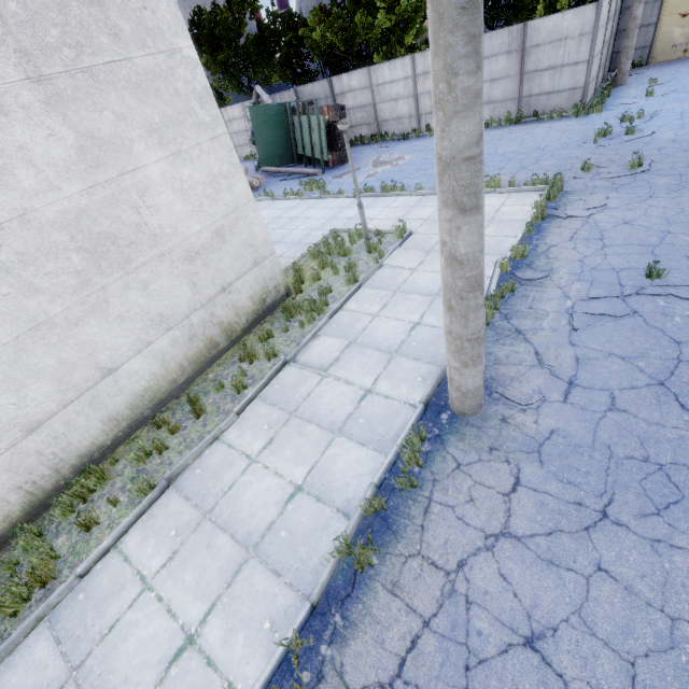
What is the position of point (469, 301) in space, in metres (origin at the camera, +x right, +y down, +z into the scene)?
(1.44, -0.49, 3.96)

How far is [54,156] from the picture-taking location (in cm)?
498

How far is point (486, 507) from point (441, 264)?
118 inches

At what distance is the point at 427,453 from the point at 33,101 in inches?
287

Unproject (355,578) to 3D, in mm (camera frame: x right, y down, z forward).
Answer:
(131, 2712, 3990)

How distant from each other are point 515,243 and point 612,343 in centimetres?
370

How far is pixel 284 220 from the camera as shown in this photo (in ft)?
47.5

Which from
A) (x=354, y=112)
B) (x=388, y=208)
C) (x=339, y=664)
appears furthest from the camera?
(x=354, y=112)

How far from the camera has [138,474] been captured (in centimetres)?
596

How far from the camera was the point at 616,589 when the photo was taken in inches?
133

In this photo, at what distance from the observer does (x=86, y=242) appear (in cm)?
550

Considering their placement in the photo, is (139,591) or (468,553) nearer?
(468,553)

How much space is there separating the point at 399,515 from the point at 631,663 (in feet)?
7.72

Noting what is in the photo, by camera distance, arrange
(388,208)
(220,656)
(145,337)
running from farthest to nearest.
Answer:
(388,208) > (145,337) > (220,656)

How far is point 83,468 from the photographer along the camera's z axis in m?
6.15

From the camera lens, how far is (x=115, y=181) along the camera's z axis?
5637 mm

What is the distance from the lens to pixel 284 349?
766cm

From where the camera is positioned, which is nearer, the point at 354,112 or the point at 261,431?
the point at 261,431

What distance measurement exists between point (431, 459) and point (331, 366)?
2.75m

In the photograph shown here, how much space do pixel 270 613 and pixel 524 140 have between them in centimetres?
1821

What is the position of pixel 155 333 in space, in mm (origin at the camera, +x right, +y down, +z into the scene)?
(-3661, -219, 6676)

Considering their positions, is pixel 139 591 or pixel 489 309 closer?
pixel 139 591

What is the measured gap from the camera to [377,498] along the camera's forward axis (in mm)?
4418
